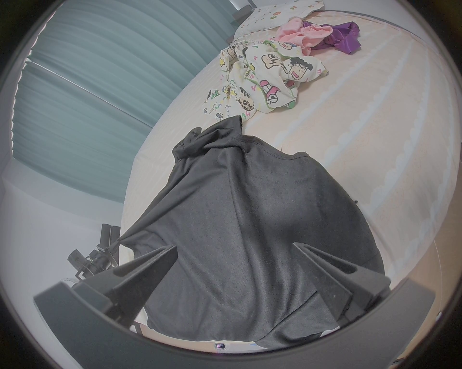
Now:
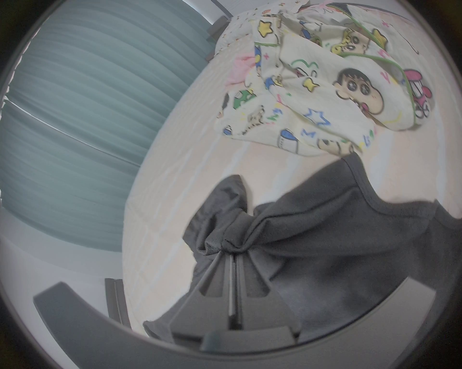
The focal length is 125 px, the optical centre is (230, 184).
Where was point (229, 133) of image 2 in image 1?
[205, 112]
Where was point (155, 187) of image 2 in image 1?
[163, 140]
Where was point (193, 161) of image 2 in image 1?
[188, 124]
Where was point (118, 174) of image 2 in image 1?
[132, 132]
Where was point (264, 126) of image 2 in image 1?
[214, 110]
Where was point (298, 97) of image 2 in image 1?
[227, 98]
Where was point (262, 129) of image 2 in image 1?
[213, 111]
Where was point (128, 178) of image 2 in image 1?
[139, 136]
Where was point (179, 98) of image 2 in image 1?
[196, 72]
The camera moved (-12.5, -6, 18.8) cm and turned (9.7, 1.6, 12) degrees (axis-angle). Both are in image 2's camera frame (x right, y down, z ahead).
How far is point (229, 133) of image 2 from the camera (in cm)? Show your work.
Match in image 1: (205, 112)
Lens distortion: too large to triangulate
Depth: about 19.4 cm
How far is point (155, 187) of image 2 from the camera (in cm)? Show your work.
Match in image 1: (163, 140)
Lens distortion: too large to triangulate
Depth: about 39.8 cm
